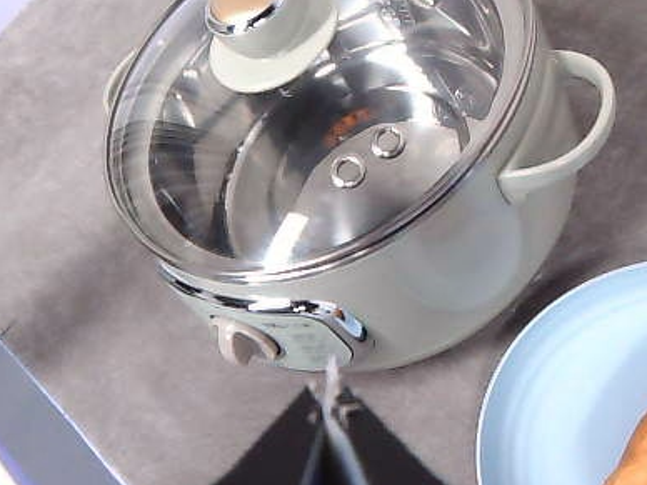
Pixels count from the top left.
How far off is the light-blue plate at (x=582, y=362) from the spot at pixel (x=90, y=102)?
a) 49 cm
b) 13 cm
c) 6 cm
d) 25 cm
-> a)
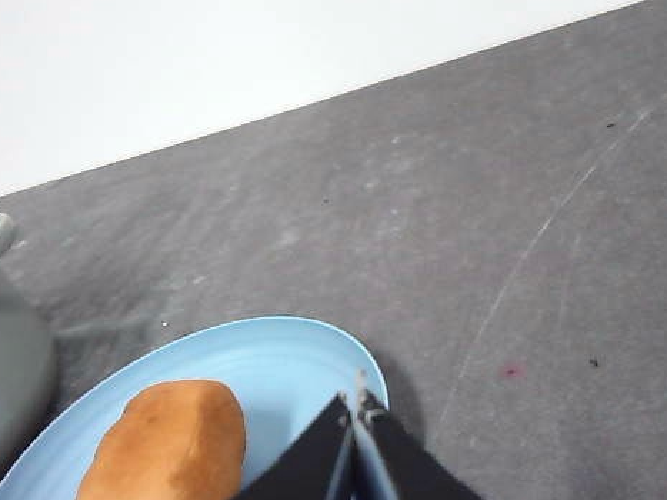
How far off is the spot at pixel (x=590, y=75) from the light-blue plate at (x=272, y=367)?
a) 7 cm
b) 22 cm
c) 12 cm
d) 39 cm
-> d)
